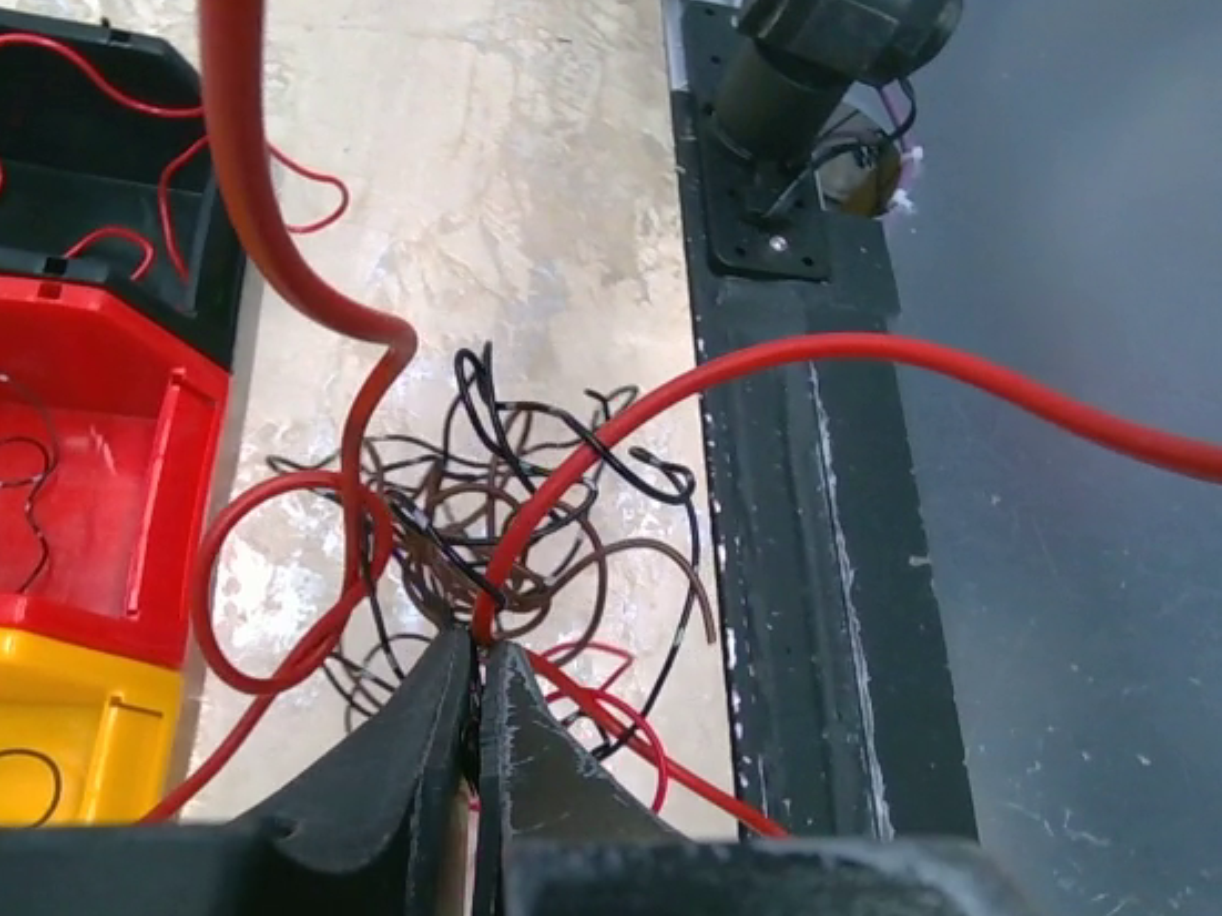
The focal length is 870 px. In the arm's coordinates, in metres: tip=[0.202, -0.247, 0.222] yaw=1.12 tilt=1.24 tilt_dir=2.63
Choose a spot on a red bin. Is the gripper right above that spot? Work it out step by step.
Red bin: pixel (3, 455)
Going straight down, the gripper lands at: (399, 780)
Error right in the picture ≈ -0.165 m
Error up in the picture ≈ 0.120 m
Picture right, in the arm's axes = (cos(yaw), sin(yaw)) = (cos(1.12), sin(1.12)) = (0.436, 0.900)
Picture up, in the arm's axes = (-sin(yaw), cos(yaw)) = (-0.900, 0.436)
Move = error right × picture right + error up × picture up = -0.165 × (0.436, 0.900) + 0.120 × (-0.900, 0.436) = (-0.180, -0.096) m
Target = tip + move = (0.202, -0.247) + (-0.180, -0.096) = (0.022, -0.343) m
Length of the move = √((-0.180)² + (-0.096)²) = 0.204 m
Lined up (within 0.02 m)? 0.204 ≥ 0.02, so no
